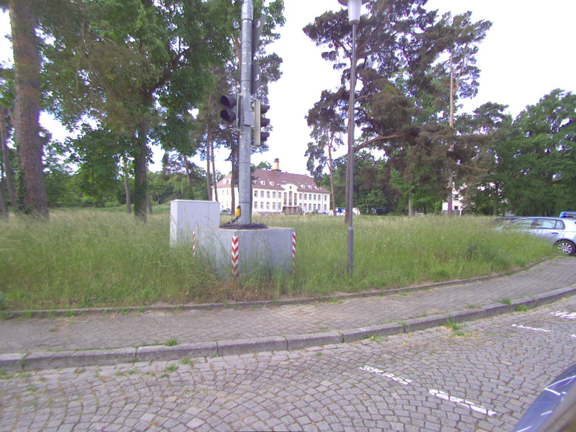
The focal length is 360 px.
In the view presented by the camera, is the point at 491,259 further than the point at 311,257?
Yes

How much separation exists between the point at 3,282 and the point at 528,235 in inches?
568

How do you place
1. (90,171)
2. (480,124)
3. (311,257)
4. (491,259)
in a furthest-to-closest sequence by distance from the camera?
(480,124) → (90,171) → (491,259) → (311,257)

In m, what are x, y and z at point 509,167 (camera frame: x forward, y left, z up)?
(75.06, -44.82, 9.45)

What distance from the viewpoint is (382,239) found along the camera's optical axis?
896 cm

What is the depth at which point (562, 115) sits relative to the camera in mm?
71497

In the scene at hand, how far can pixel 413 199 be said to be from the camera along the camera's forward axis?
213 feet

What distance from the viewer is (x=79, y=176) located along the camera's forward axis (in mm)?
16996

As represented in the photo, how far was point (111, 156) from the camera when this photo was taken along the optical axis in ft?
51.8

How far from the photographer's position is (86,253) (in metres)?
5.98

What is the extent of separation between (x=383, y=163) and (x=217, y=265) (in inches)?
725

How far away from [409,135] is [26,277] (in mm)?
18564

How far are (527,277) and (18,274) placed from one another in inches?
399

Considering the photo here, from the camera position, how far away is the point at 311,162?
7031cm

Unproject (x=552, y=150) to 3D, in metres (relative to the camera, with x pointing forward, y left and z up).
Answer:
(76.55, -54.17, 12.97)

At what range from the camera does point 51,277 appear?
17.2 ft

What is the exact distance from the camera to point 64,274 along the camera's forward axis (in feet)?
17.9

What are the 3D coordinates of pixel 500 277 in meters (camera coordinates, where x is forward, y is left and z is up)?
(8.48, -4.84, -1.35)

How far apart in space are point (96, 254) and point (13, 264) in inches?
45.8

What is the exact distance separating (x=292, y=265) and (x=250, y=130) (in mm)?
2533

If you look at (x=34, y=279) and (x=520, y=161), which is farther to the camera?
(x=520, y=161)

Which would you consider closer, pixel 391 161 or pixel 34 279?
pixel 34 279

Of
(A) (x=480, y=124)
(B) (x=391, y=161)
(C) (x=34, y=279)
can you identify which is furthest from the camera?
(A) (x=480, y=124)
